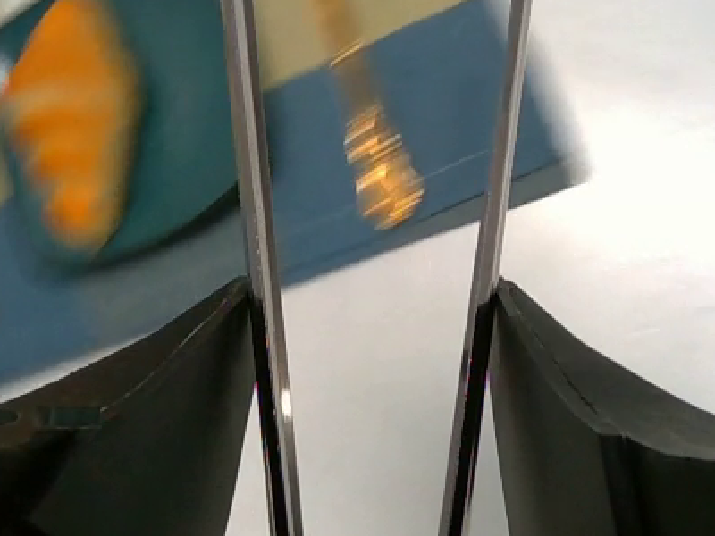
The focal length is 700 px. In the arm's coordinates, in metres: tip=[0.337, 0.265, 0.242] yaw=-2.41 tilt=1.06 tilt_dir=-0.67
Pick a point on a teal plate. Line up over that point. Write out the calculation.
Teal plate: at (165, 8)
Going straight down, the gripper lands at: (514, 312)
Error right in the picture ≈ -0.204 m
Error up in the picture ≈ 0.182 m
Picture right, in the arm's axes = (cos(yaw), sin(yaw)) = (cos(-2.41), sin(-2.41)) = (-0.744, -0.668)
Picture up, in the arm's axes = (-sin(yaw), cos(yaw)) = (0.668, -0.744)
Move = error right × picture right + error up × picture up = -0.204 × (-0.744, -0.668) + 0.182 × (0.668, -0.744) = (0.273, 0.001) m
Goal = tip + move = (0.337, 0.265) + (0.273, 0.001) = (0.610, 0.266) m
Distance to move = √(0.273² + 0.001²) = 0.273 m
Lined up already (within 0.02 m)? 0.273 ≥ 0.02, so no
